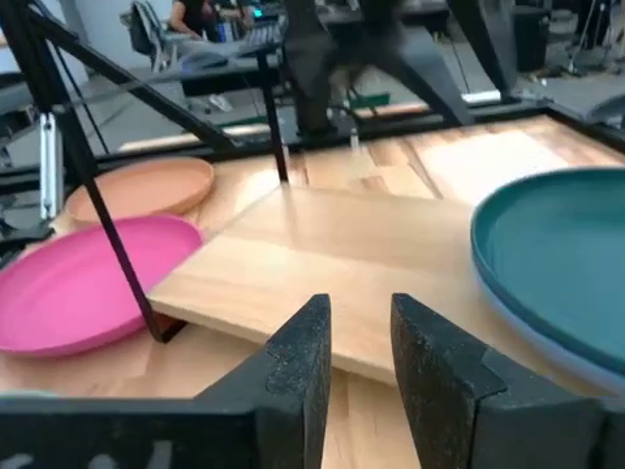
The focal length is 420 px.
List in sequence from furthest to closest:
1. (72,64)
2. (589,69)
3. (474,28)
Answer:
(589,69)
(72,64)
(474,28)

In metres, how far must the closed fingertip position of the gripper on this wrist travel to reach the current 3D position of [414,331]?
0.026

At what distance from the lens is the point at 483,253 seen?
24.2 centimetres

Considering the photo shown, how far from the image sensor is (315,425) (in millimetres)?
75

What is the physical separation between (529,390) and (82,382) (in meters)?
0.324

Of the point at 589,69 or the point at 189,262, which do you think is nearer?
the point at 189,262

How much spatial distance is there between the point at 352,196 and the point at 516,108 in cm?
40.5

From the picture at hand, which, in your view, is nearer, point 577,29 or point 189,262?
point 189,262

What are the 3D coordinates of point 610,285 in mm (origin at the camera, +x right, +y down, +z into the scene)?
(172, 30, 238)

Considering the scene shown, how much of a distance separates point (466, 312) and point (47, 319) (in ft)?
1.122

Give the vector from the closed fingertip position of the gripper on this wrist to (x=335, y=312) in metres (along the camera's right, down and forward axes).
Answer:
(0.001, 0.031, 0.166)

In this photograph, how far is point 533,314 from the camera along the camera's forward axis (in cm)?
18.7

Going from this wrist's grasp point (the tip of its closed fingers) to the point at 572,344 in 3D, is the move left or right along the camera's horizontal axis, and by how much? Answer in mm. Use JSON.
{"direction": "right", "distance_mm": 96}

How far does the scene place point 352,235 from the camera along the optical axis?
35.2cm

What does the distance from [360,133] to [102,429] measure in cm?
62.8

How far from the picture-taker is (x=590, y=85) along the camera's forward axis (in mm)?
3100

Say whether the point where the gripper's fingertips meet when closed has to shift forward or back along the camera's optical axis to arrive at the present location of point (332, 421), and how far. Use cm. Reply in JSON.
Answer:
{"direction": "forward", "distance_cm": 14.7}

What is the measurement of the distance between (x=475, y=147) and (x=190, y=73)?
71.5cm

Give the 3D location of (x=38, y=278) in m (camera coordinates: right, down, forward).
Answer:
(-0.265, 0.042, 0.415)

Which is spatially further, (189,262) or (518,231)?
(189,262)

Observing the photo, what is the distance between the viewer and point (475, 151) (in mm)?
562

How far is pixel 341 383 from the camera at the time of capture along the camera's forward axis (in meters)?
0.277

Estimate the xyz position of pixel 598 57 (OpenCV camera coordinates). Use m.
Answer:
(2.358, -1.455, 3.400)

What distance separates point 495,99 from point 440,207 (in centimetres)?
43.2

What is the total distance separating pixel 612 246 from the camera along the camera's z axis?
0.861ft

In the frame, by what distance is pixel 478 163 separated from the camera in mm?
530

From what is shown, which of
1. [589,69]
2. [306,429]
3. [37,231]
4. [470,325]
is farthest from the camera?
[589,69]
